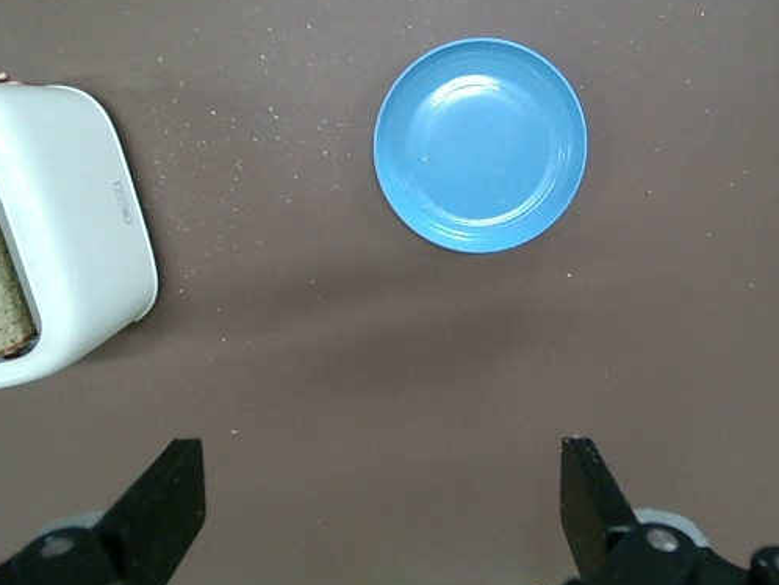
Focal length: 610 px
Should a stitched panorama frame go on the right or left edge to reveal more space on the toaster's side of the gripper?
[A] left [B] right
[A] left
Which way, right or left, would I slide the gripper in a photo edit to move it toward the toaster?
[A] right [B] left
[B] left
